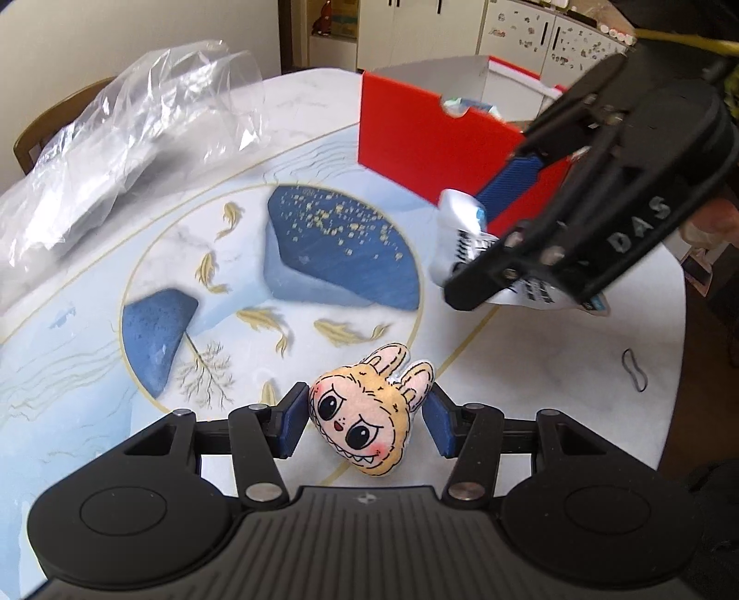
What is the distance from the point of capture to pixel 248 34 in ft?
2.980

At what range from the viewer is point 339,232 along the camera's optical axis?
29.0cm

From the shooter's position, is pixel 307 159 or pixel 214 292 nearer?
pixel 214 292

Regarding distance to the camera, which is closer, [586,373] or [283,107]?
[586,373]

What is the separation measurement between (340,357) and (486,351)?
0.101 meters

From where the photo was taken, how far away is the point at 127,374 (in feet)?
0.665

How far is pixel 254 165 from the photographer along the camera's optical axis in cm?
35.0

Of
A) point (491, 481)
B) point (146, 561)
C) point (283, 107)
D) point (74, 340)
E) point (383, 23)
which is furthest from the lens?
point (383, 23)

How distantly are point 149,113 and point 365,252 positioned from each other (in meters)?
0.255

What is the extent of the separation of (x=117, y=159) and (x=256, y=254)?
7.14 inches

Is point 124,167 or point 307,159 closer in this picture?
point 124,167

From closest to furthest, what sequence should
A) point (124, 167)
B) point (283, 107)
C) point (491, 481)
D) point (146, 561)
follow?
point (146, 561) < point (491, 481) < point (124, 167) < point (283, 107)

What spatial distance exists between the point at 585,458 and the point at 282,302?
0.709 feet

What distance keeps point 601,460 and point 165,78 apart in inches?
15.98

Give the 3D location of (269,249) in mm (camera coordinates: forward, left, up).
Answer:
(276, 80, 50)

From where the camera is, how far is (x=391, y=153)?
0.313 meters

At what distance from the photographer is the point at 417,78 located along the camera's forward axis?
330 millimetres

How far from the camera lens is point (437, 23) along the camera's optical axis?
1.556m

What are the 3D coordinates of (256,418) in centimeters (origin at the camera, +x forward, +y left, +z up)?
(9.4, 3.2, -3.2)

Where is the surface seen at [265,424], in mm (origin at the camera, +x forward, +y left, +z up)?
(100, 31, -36)

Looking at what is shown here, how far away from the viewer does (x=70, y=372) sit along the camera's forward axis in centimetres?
19.6

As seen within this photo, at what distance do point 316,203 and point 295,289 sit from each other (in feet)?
0.339

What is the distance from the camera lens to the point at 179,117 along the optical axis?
0.265 m
